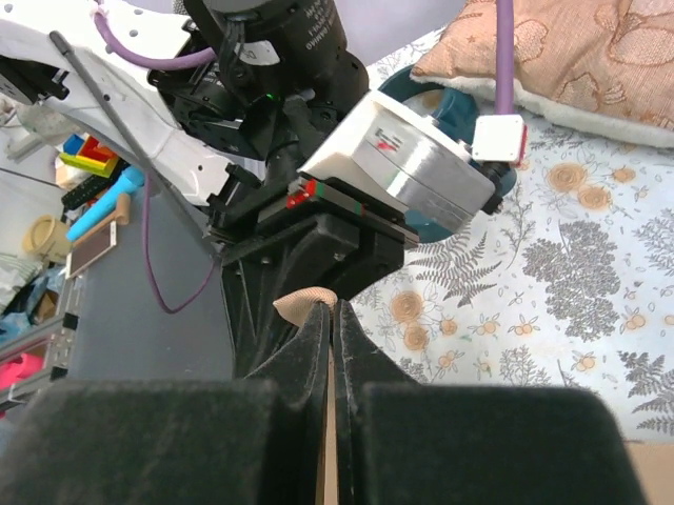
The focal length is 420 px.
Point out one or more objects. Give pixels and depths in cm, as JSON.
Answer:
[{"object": "thin black rod", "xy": [121, 126], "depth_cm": 43.0}]

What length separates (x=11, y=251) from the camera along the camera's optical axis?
2.108 m

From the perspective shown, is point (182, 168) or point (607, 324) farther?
point (182, 168)

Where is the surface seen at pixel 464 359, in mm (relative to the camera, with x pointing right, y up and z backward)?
(135, -108, -436)

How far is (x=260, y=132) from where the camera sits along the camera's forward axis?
262 mm

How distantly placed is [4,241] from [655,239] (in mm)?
2634

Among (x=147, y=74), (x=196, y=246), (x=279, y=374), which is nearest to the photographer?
(x=279, y=374)

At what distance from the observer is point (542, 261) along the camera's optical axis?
1.457 feet

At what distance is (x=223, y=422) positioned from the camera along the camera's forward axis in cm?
3.2

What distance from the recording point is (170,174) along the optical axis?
1.615 ft

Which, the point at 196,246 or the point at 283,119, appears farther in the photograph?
the point at 196,246

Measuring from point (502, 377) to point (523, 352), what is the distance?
32 millimetres

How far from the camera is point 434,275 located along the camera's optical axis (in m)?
0.496

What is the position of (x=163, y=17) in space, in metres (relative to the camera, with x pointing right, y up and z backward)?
(-0.120, 0.166, -0.283)

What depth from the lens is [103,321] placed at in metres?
0.762

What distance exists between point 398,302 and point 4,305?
1954 mm

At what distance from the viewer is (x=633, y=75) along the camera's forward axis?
39.9 centimetres

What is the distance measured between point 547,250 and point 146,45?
0.418 meters
